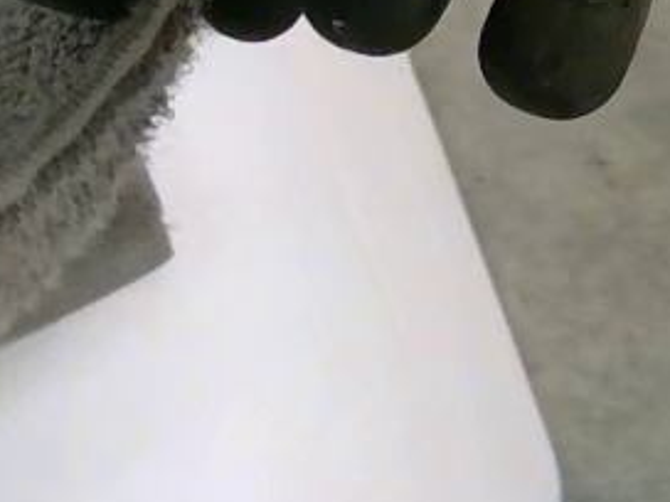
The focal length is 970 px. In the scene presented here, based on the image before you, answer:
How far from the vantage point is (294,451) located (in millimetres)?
502

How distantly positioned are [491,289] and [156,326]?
0.383m

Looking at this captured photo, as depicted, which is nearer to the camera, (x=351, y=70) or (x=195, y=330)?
(x=195, y=330)

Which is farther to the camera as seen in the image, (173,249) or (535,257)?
(535,257)

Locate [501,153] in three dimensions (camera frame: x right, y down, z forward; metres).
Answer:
(0.124, -0.075, 0.743)

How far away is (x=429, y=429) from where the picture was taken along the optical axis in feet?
2.057

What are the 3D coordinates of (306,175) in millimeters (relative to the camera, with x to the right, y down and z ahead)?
(-17, -45, 580)

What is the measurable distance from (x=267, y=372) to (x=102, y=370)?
0.361 feet

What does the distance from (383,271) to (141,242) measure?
0.222 metres

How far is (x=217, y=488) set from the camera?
17.64 inches

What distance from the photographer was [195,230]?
475 mm

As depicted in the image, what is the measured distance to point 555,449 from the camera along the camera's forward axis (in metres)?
0.784

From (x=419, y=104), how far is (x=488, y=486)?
276 millimetres

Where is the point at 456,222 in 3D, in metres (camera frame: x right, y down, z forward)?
(0.090, -0.023, 0.743)

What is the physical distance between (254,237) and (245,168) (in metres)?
0.040

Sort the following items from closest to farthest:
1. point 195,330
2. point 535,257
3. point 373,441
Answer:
point 195,330, point 373,441, point 535,257

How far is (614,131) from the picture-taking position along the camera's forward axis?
2.298ft

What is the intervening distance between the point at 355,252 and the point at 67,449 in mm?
262

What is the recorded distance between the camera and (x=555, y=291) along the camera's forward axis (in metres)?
0.752

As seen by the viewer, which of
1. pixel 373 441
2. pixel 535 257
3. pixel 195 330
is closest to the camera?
pixel 195 330

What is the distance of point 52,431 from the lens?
37.9cm

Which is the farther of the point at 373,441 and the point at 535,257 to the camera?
the point at 535,257

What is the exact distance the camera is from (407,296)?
0.645 metres
